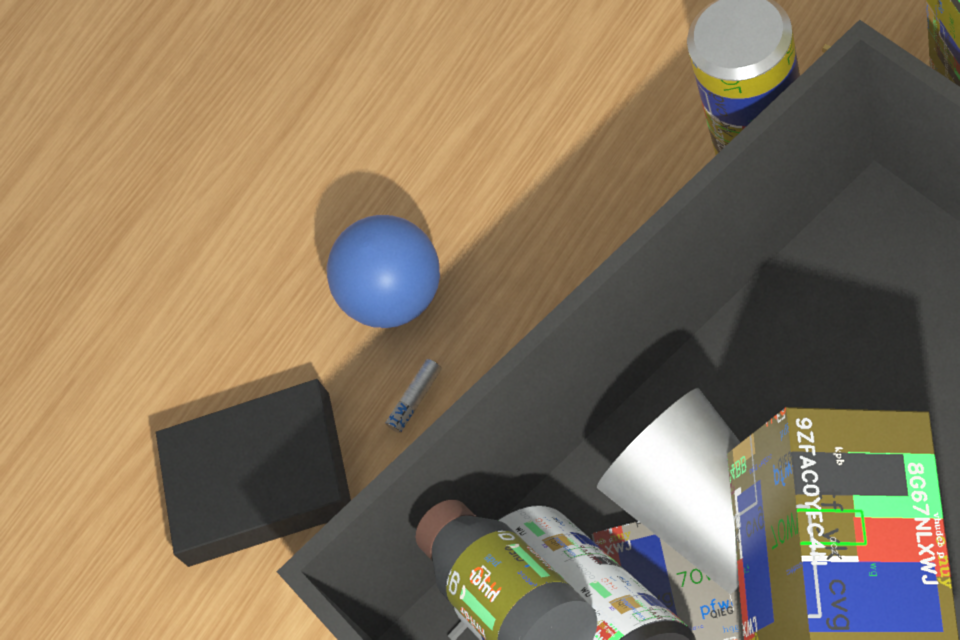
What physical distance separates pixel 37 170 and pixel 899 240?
0.55 metres

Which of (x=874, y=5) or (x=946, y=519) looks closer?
(x=946, y=519)

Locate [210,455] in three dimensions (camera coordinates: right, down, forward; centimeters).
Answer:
(-15.1, 7.6, 99.9)

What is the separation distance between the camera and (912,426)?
79.6 centimetres

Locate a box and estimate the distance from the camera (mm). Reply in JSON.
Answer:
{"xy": [252, 473], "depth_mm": 987}

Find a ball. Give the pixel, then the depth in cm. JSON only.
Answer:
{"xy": [383, 271], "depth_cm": 98.0}

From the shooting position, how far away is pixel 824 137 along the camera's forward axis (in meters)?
0.94

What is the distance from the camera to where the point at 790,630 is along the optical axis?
2.533 feet

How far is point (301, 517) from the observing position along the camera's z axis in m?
0.97

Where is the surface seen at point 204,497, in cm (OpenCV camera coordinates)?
(-15.2, 9.8, 98.8)

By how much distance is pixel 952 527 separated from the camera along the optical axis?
0.89 meters

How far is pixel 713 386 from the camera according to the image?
3.155ft

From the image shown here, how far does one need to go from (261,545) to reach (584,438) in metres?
0.19

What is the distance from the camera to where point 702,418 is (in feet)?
2.83

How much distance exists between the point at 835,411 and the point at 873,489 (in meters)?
0.04

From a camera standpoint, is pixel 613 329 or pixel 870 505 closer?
pixel 870 505

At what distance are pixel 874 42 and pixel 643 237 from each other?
15.4 centimetres

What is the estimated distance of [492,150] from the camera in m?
1.07

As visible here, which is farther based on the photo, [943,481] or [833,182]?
[833,182]
